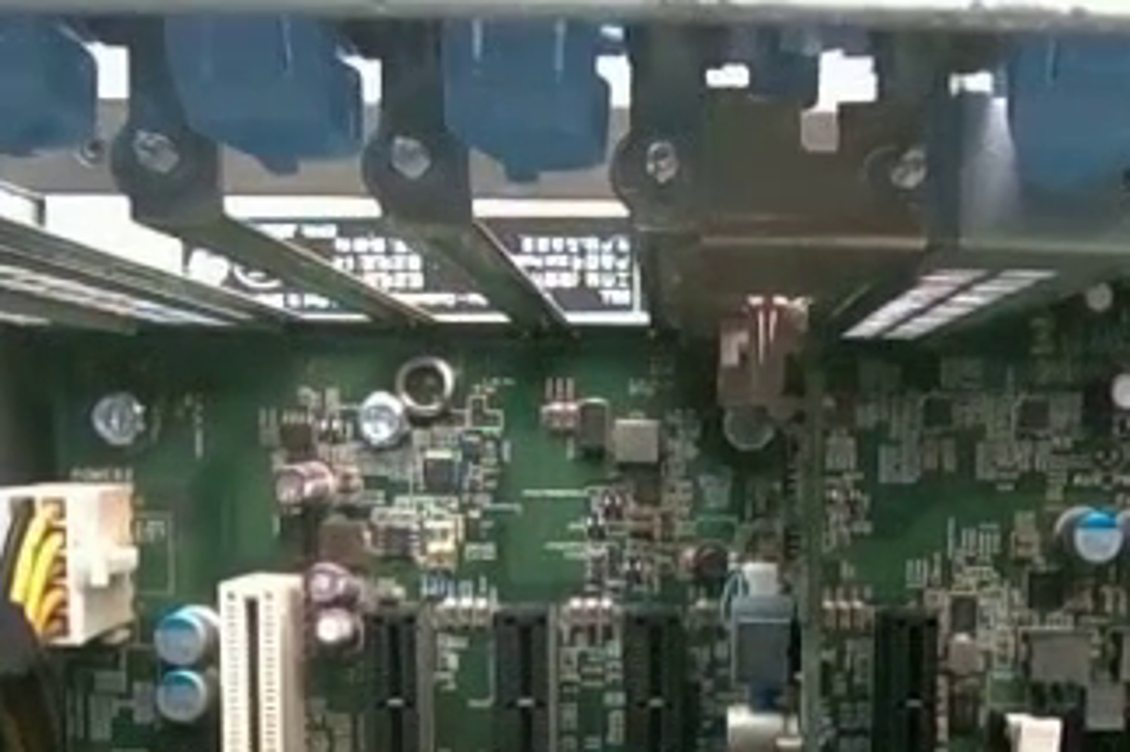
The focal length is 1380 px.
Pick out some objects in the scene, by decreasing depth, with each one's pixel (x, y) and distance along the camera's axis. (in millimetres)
- blue capacitor: [183, 694], 215 mm
- blue capacitor: [190, 634], 215 mm
- blue plastic clip: [526, 96], 101 mm
- blue plastic clip: [281, 92], 100 mm

